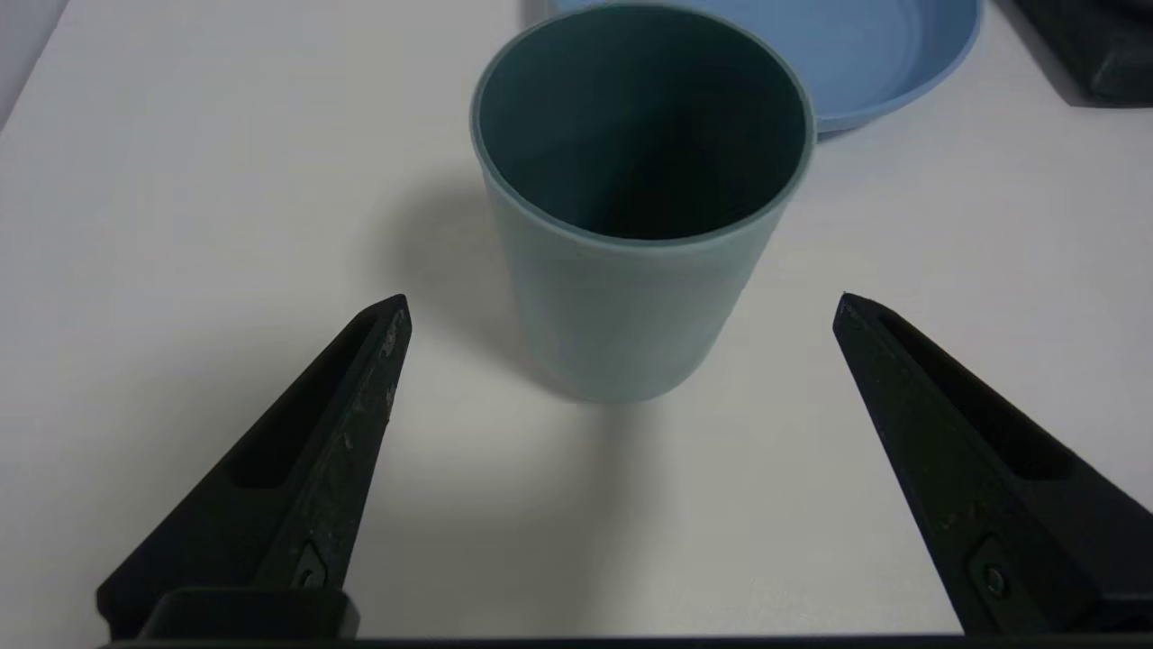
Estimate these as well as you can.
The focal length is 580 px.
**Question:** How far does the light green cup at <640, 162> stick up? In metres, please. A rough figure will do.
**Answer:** Its top is 0.10 meters up.

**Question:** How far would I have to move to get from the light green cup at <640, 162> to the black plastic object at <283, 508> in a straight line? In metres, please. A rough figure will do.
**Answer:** ~0.14 meters

